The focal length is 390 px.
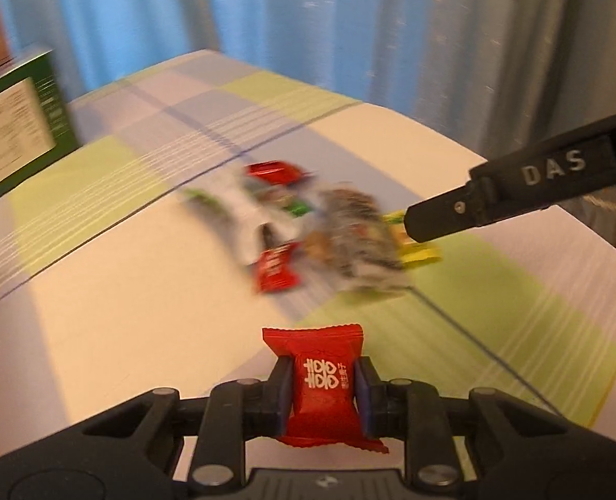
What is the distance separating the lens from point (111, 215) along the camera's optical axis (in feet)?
0.985

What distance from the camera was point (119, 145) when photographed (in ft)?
1.265

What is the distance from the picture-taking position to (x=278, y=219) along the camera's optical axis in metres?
0.250

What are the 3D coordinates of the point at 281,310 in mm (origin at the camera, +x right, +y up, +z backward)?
(-16, -36, -230)

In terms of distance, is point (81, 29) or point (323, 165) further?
point (81, 29)

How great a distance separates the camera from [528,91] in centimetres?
101.2

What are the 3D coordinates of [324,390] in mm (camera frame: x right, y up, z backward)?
(5, -49, -129)

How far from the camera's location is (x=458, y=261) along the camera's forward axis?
0.251 metres

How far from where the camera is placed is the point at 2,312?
0.232m

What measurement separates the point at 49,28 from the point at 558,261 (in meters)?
0.762

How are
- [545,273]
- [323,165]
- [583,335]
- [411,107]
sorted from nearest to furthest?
[583,335]
[545,273]
[323,165]
[411,107]

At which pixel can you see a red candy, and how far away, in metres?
[321,389], 0.129 metres

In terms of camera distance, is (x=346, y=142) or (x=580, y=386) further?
(x=346, y=142)

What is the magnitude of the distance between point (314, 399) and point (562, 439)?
0.085 m

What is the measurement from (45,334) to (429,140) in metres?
0.374

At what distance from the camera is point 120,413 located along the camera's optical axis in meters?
0.080

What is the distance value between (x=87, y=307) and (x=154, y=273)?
0.181 feet

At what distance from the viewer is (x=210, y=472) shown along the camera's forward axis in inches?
2.32
